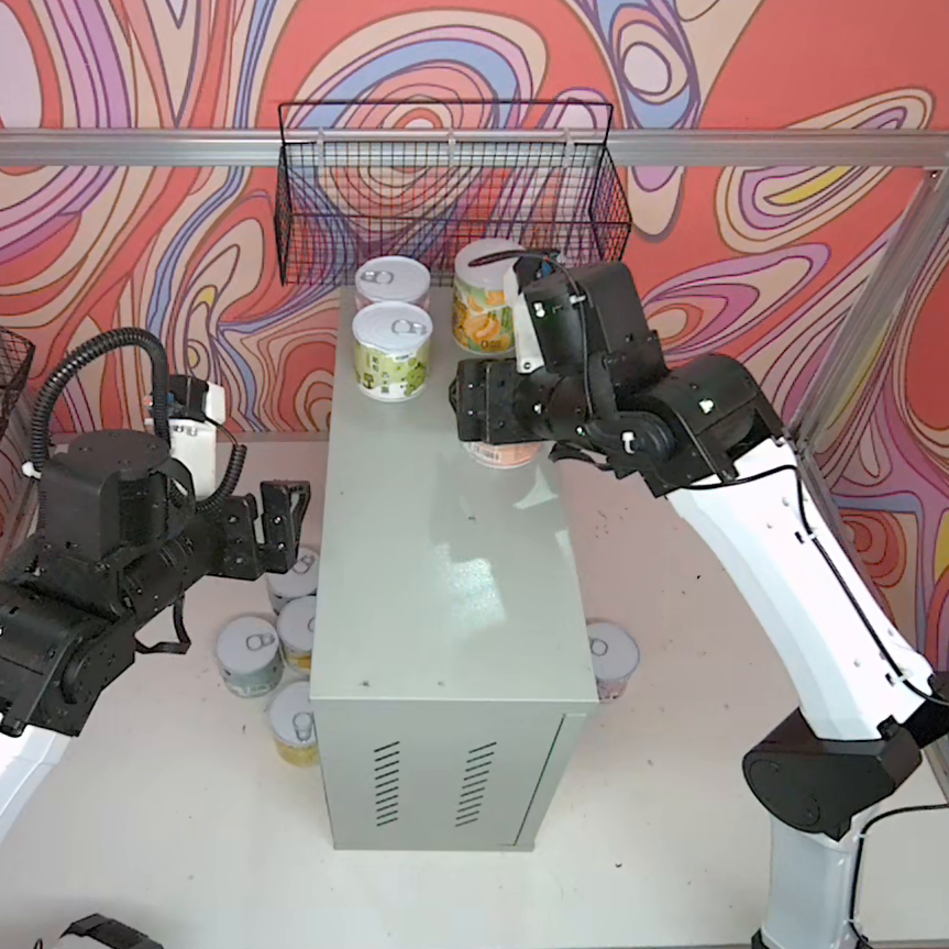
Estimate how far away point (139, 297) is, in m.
1.090
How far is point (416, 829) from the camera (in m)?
0.787
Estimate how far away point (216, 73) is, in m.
0.885
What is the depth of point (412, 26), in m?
0.858
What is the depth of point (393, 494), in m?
0.709
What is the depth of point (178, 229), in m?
1.021
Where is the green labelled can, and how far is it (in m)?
(393, 338), 0.752 m
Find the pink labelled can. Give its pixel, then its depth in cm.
(390, 277), 80.7 cm
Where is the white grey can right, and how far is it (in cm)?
(614, 651), 94.6 cm
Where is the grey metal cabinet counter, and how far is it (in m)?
(454, 679), 0.588 m
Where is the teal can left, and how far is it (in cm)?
(250, 647), 93.4 cm
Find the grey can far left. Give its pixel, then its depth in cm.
(286, 583), 58.6 cm
